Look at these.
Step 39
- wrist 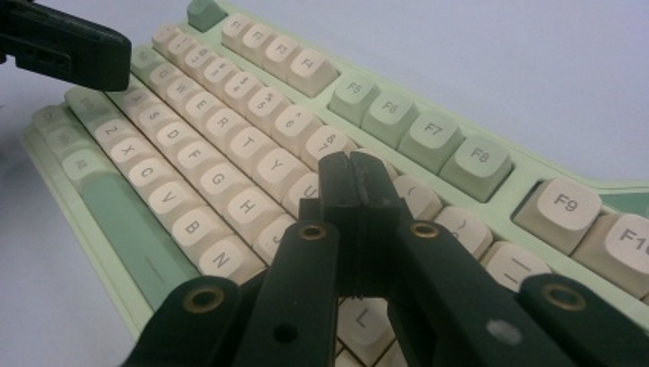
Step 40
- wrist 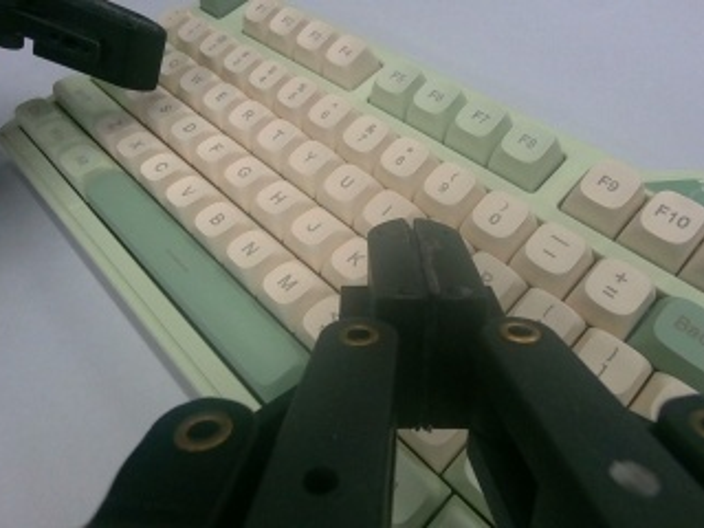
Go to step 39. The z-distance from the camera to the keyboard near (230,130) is 14.4 centimeters.
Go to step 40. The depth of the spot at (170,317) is 15.0 centimeters.
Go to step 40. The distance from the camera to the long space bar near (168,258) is 15.7 centimeters.
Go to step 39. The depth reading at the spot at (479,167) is 11.0 centimeters.
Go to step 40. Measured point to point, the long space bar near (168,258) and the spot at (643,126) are 19.7 centimeters apart.
